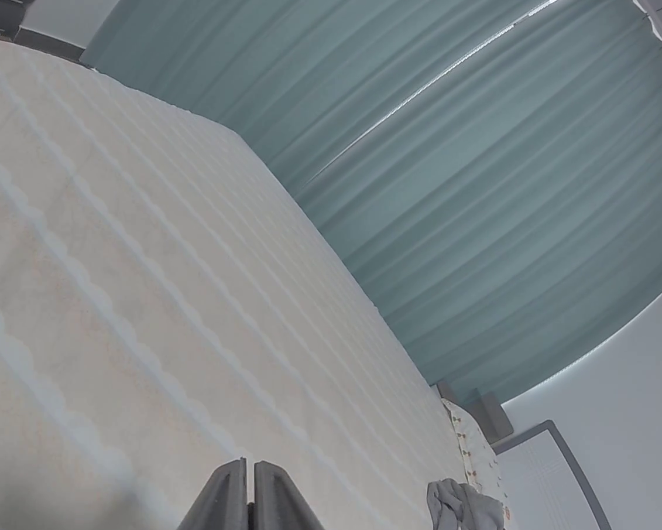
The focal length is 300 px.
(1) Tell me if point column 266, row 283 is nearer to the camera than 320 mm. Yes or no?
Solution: No
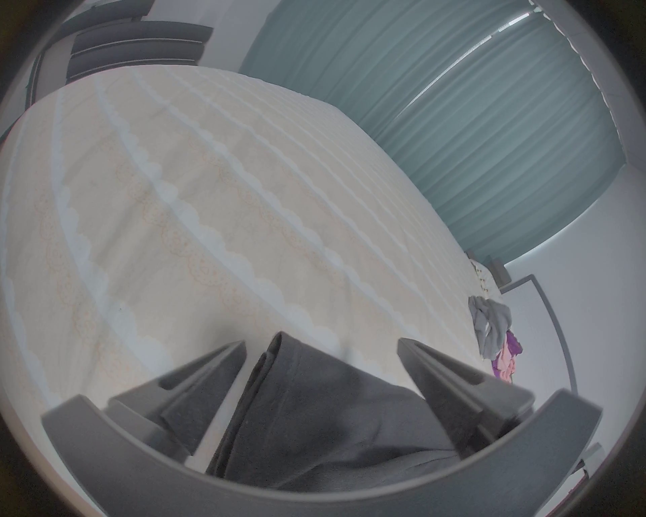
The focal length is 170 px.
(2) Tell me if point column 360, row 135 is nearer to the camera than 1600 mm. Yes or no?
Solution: Yes
